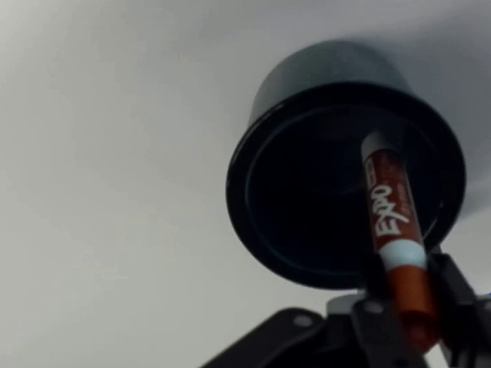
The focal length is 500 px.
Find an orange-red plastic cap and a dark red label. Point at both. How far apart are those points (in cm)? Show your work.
Orange-red plastic cap: pixel (411, 289), depth ≈ 15.4 cm
Dark red label: pixel (393, 197), depth ≈ 19.5 cm
Gap across the image ≈ 3.2 cm
Depth gap = 19.5 − 15.4 = 4.1 cm
Distance = √(gap across the image² + depth gap²) = √(3.2² + 4.1²) = 5.2 cm
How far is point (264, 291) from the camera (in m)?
0.362
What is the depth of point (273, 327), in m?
0.118
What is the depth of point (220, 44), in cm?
26.5
